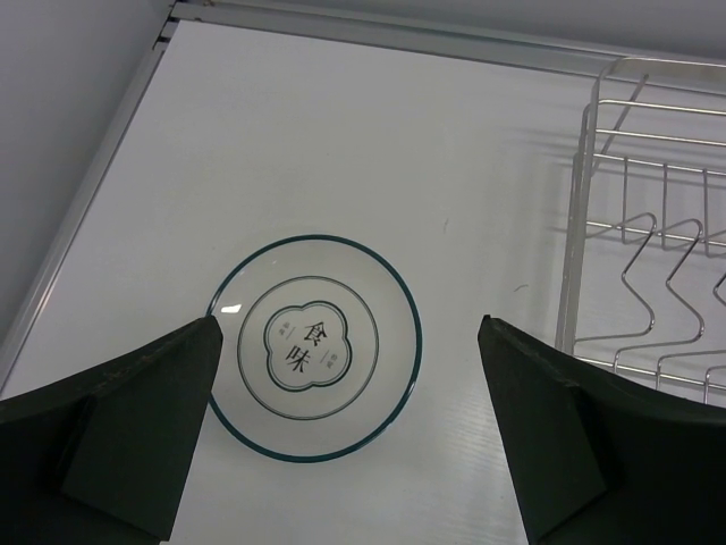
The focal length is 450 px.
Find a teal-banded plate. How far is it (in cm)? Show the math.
Location: (315, 315)
Opposite edges: (311, 235), (319, 459)
Size in pixels = sqrt((319 - 311)**2 + (459 - 235)**2) = 224 px
Physical size ~ 18.7 cm
Distance = focal length * physical size / size in pixels = 450 * 18.7 / 224 = 37.6 cm
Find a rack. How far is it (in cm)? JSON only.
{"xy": [649, 164], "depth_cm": 39.0}
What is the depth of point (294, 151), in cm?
43.6
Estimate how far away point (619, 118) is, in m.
0.392
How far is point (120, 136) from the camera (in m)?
0.469
